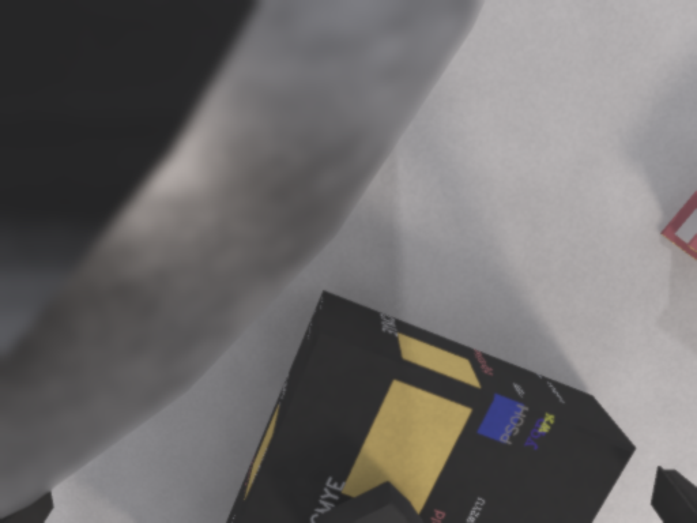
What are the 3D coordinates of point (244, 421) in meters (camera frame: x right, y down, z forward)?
(-0.023, 0.036, 0.136)

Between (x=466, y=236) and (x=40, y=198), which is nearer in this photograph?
(x=40, y=198)

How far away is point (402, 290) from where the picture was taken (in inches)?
5.05

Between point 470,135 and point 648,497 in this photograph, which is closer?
point 470,135

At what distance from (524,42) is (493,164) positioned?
0.076 feet

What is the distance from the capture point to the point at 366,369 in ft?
0.355

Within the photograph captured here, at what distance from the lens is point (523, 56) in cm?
11.6

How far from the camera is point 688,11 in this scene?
0.375 ft

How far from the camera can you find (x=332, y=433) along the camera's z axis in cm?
11.1

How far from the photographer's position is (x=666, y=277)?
0.418 ft

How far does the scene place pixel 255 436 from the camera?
13.7 centimetres

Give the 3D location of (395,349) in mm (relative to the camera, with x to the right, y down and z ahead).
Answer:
(9, 16, 111)

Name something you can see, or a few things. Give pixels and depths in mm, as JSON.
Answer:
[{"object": "box", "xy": [426, 431], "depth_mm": 111}]

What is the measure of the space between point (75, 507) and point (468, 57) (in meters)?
0.131

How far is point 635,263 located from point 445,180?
0.044 meters

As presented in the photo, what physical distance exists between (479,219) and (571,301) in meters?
0.027

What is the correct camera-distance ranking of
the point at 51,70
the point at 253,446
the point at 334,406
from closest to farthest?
the point at 51,70
the point at 334,406
the point at 253,446

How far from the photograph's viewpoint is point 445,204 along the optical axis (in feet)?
0.406
